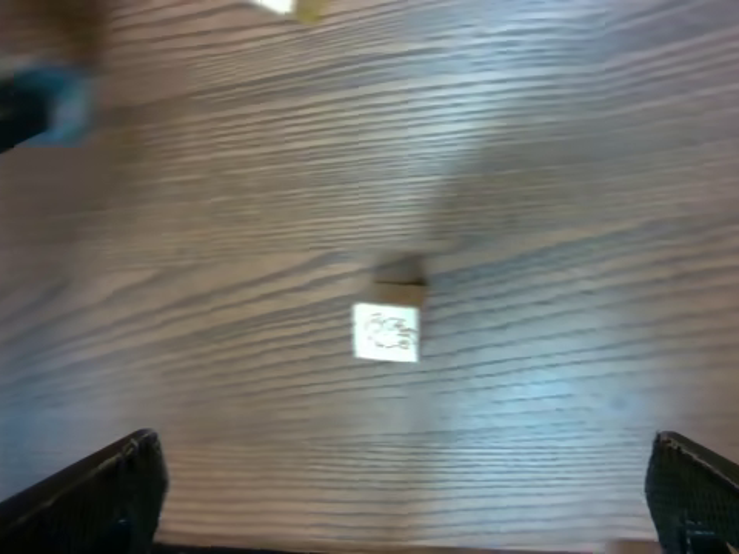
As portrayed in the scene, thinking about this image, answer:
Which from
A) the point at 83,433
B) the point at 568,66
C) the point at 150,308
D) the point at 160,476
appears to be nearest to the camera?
the point at 160,476

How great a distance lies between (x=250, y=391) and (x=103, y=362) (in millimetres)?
103

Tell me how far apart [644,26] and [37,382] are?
0.41 meters

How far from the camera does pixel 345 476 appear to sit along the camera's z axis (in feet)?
1.02

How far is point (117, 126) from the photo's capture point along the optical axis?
0.910 feet

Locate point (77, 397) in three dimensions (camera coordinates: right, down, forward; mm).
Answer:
(-196, 82, 350)

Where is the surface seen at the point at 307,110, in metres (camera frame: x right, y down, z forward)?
(-0.030, -0.082, 0.246)

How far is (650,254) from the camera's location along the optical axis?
0.22 metres

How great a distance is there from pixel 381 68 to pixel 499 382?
0.17 metres

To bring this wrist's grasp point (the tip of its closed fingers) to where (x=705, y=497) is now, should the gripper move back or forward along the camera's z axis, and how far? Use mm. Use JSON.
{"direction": "back", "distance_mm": 21}

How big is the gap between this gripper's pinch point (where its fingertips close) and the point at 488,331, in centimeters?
17.1

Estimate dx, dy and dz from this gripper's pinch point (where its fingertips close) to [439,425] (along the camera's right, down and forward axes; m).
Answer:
(0.034, 0.050, 0.187)

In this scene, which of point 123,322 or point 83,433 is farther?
point 83,433

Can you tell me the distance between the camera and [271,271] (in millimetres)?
279

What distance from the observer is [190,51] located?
253mm

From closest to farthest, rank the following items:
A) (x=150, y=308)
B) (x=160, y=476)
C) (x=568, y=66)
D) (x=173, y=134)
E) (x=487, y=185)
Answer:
(x=160, y=476)
(x=568, y=66)
(x=487, y=185)
(x=173, y=134)
(x=150, y=308)

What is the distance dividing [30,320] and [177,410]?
0.11 meters

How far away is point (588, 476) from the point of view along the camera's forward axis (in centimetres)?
26.6

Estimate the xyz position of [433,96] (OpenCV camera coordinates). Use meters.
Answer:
(0.030, -0.083, 0.228)

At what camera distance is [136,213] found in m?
0.29

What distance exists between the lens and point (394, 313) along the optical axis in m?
0.23

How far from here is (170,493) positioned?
356 millimetres

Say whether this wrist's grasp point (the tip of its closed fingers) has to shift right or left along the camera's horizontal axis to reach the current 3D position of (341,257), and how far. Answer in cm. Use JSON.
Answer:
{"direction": "left", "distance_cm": 2.1}

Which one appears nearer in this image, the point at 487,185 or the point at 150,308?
the point at 487,185

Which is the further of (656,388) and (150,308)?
(150,308)

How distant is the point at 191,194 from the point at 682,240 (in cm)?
24.8

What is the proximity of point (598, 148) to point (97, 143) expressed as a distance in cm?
26.1
